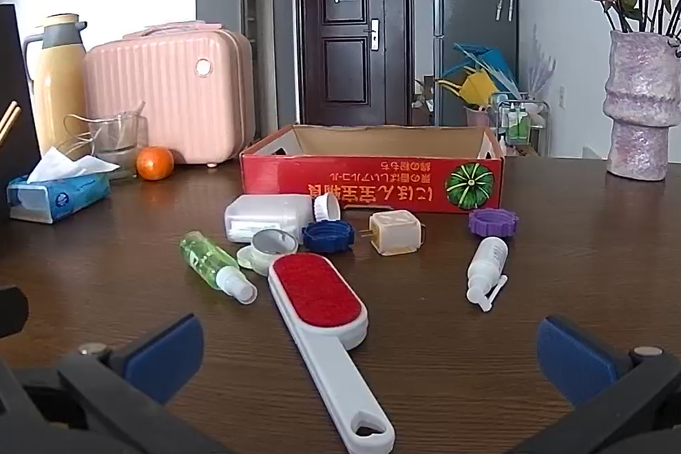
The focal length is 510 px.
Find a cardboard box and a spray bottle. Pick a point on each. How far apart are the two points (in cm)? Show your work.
Cardboard box: pixel (399, 167), depth ≈ 61.3 cm
Spray bottle: pixel (483, 276), depth ≈ 41.9 cm
Gap across the image ≈ 11.8 cm
Depth gap = 61.3 - 41.9 = 19.4 cm
Straight-line distance = sqrt(gap across the image^2 + depth gap^2) = sqrt(11.8^2 + 19.4^2) = 22.7 cm
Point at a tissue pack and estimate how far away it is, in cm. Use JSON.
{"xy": [43, 201], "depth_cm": 59.1}
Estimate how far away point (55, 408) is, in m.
0.07
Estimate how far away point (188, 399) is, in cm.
29.6
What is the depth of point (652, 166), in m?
0.75
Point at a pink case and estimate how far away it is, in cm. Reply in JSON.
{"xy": [189, 71], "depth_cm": 80.9}
